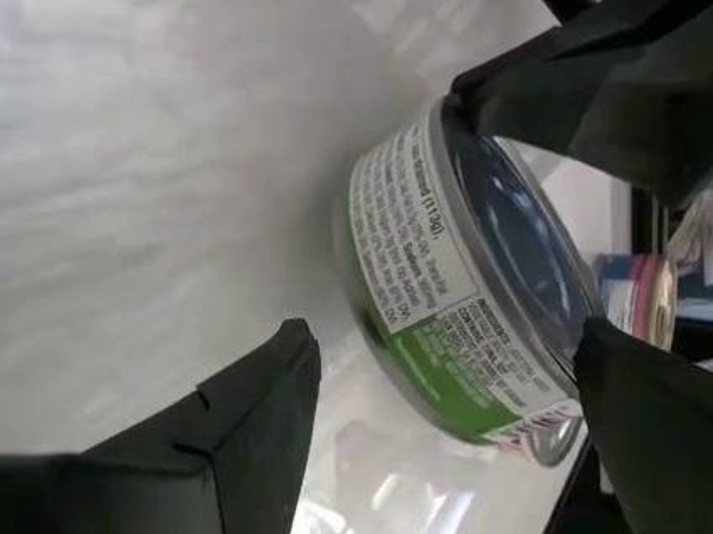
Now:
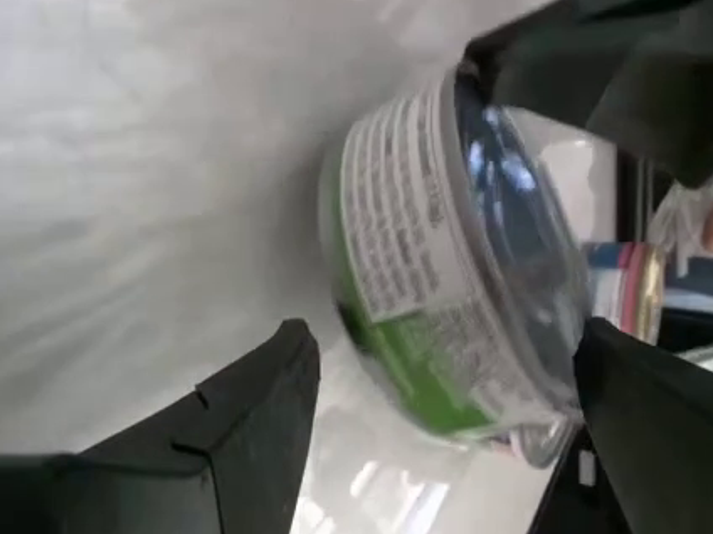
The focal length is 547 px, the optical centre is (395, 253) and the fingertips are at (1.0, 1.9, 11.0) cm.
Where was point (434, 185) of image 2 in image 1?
[433, 202]
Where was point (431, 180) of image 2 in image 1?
[429, 198]
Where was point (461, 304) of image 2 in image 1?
[468, 304]
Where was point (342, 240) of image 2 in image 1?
[356, 260]
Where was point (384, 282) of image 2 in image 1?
[398, 295]
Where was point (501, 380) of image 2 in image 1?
[517, 371]
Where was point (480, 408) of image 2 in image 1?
[499, 403]
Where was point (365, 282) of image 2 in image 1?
[381, 297]
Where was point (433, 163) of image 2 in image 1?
[429, 184]
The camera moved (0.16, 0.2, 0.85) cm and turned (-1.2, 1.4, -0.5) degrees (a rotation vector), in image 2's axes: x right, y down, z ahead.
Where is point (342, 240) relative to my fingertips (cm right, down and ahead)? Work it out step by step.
Same point in image 1: (356, 260)
Lens distortion: small
Corrected for the turn = (356, 260) rotated by (1.2, -1.4, 0.5) degrees = (343, 248)
Parallax in y = 248 − 240 = 8 px, too small to triangulate
Estimated depth ≈ 11.5 cm
Right of the camera = (x − centre x) × depth / focal length = (342 − 395) × 11.5 / 547 = -1.1 cm
Down from the camera = (y − centre y) × depth / focal length = (240 − 253) × 11.5 / 547 = -0.3 cm
From the fingertips = (right, down, depth) − fingertips = (-1.1, -0.3, 11.5) − (1.0, 1.9, 11.0) = (-2.1, -2.2, 0.5) cm
Between the fingers? no
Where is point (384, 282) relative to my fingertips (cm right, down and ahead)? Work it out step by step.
Same point in image 1: (398, 295)
Lens distortion: small
Corrected for the turn = (398, 295) rotated by (1.2, -1.4, 0.5) degrees = (384, 283)
Parallax in y = 283 − 282 = 1 px, too small to triangulate
Estimated depth ≈ 11.0 cm
Right of the camera = (x − centre x) × depth / focal length = (384 − 395) × 11.0 / 547 = -0.2 cm
Down from the camera = (y − centre y) × depth / focal length = (282 − 253) × 11.0 / 547 = 0.6 cm
From the fingertips = (right, down, depth) − fingertips = (-0.2, 0.6, 11.0) − (1.0, 1.9, 11.0) = (-1.2, -1.3, 0.0) cm
Between the fingers? maybe
